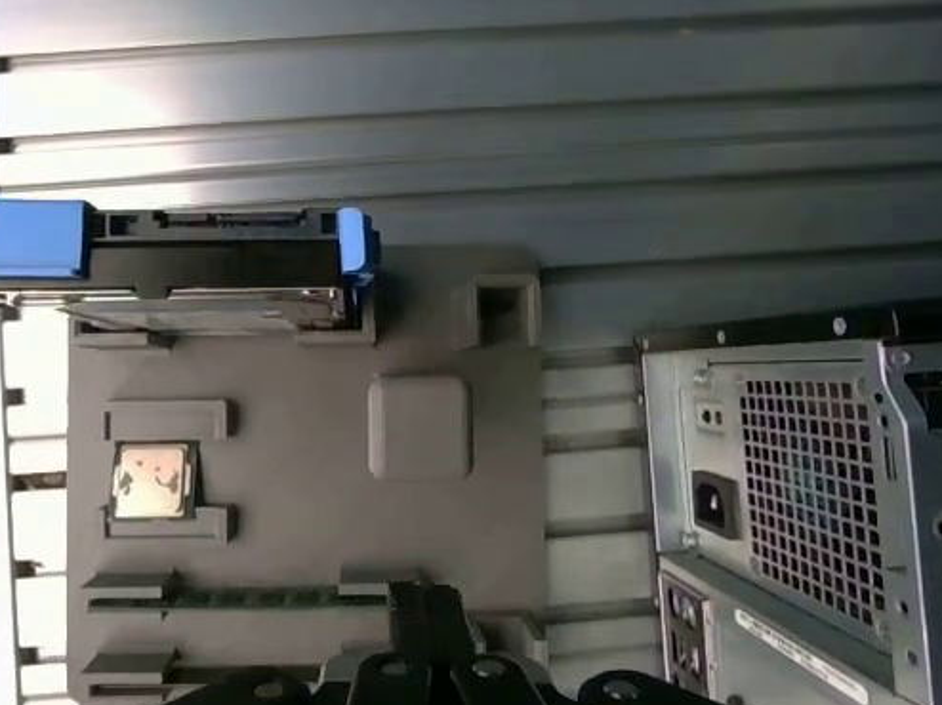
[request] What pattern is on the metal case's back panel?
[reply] It has a grid of small square holes.
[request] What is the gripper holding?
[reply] It doesn't appear to be holding anything, though its closed fingertips are near the end of a thin green strip.
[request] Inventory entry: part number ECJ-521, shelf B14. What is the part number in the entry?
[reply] The part number is ECJ-521.
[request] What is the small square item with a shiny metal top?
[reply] A computer processor.
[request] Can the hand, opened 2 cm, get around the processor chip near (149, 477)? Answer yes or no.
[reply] no
